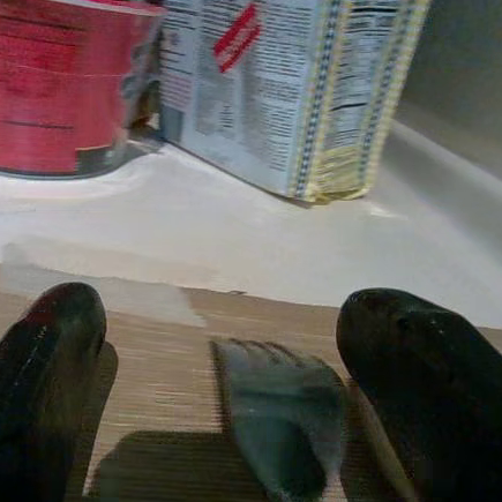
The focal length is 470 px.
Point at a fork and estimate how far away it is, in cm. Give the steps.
Pixel: (282, 420)
Edges: (233, 441), (342, 424)
Size in pixels = sqrt((342 - 233)**2 + (441 - 424)**2) = 110 px
Real size ~ 2.7 cm
Distance from the camera = focal length * real size / size in pixels = 470 * 2.7 / 110 = 11.5 cm
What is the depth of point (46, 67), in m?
0.202
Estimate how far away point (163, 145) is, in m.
0.314
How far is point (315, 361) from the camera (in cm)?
13.5
